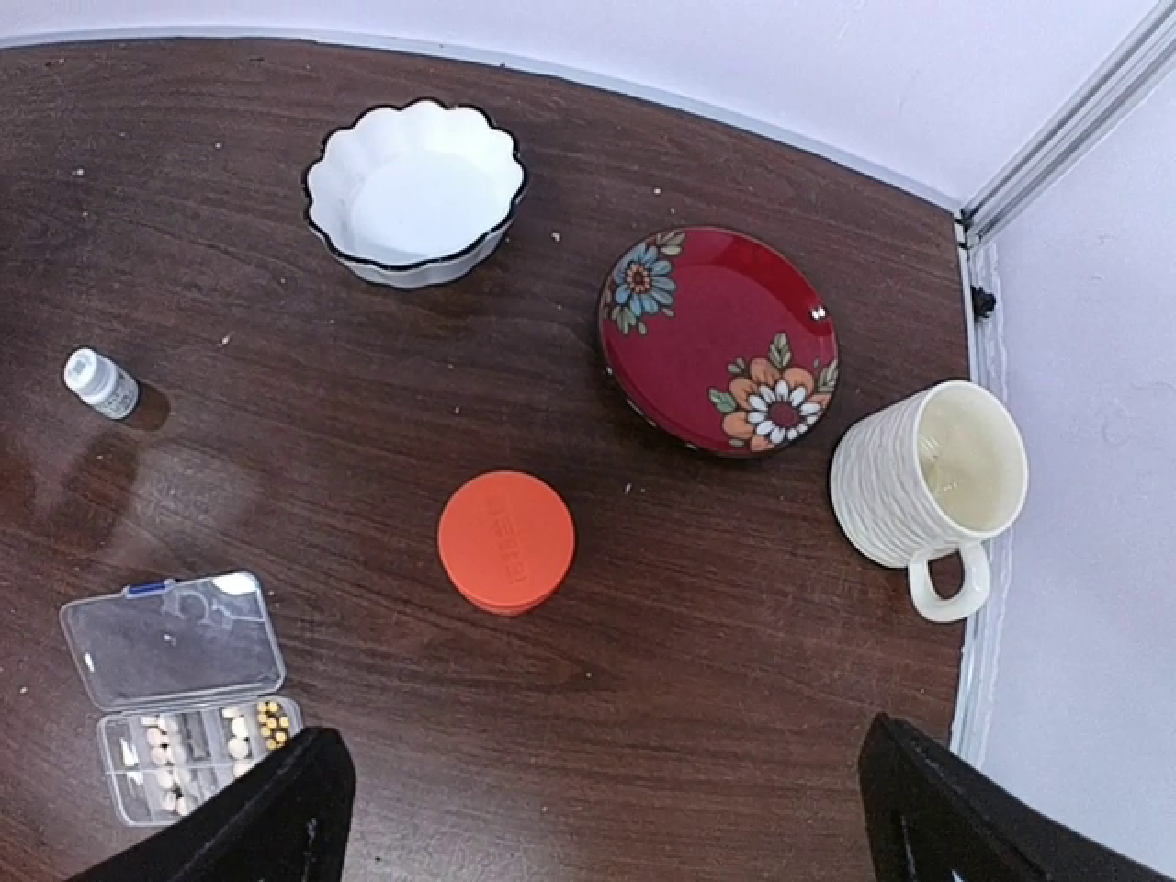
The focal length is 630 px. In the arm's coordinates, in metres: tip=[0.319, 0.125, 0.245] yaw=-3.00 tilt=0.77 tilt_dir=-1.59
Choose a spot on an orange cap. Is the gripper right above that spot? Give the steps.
Orange cap: pixel (504, 531)
Spot straight below the gripper: (537, 690)
Error right in the image ~ -0.018 m
Error up in the image ~ 0.064 m
Image right, in the arm's axes = (cos(yaw), sin(yaw)) = (cos(-3.00), sin(-3.00)) = (-0.990, -0.141)
Image up, in the arm's axes = (-sin(yaw), cos(yaw)) = (0.141, -0.990)
Move = error right * image right + error up * image up = -0.018 * (-0.990, -0.141) + 0.064 * (0.141, -0.990) = (0.027, -0.061) m
New position = tip + move = (0.319, 0.125) + (0.027, -0.061) = (0.346, 0.064) m
Distance to move = sqrt(0.027**2 + (-0.061)**2) = 0.067 m
Lined up (within 0.02 m)? 0.067 >= 0.02, so no
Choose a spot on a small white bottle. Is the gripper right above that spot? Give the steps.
Small white bottle: pixel (96, 377)
Spot straight below the gripper: (537, 690)
Error right in the image ~ -0.263 m
Error up in the image ~ 0.148 m
Image right, in the arm's axes = (cos(yaw), sin(yaw)) = (cos(-3.00), sin(-3.00)) = (-0.990, -0.141)
Image up, in the arm's axes = (-sin(yaw), cos(yaw)) = (0.141, -0.990)
Move = error right * image right + error up * image up = -0.263 * (-0.990, -0.141) + 0.148 * (0.141, -0.990) = (0.281, -0.109) m
New position = tip + move = (0.319, 0.125) + (0.281, -0.109) = (0.600, 0.016) m
Distance to move = sqrt(0.281**2 + (-0.109)**2) = 0.301 m
Lined up (within 0.02 m)? 0.301 >= 0.02, so no
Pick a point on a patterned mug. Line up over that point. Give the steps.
Patterned mug: pixel (958, 486)
Spot straight below the gripper: (537, 690)
Error right in the image ~ 0.256 m
Error up in the image ~ 0.106 m
Image right, in the arm's axes = (cos(yaw), sin(yaw)) = (cos(-3.00), sin(-3.00)) = (-0.990, -0.141)
Image up, in the arm's axes = (-sin(yaw), cos(yaw)) = (0.141, -0.990)
Move = error right * image right + error up * image up = 0.256 * (-0.990, -0.141) + 0.106 * (0.141, -0.990) = (-0.238, -0.141) m
New position = tip + move = (0.319, 0.125) + (-0.238, -0.141) = (0.081, -0.016) m
Distance to move = sqrt((-0.238)**2 + (-0.141)**2) = 0.277 m
Lined up before moving (within 0.02 m)? 0.277 >= 0.02, so no
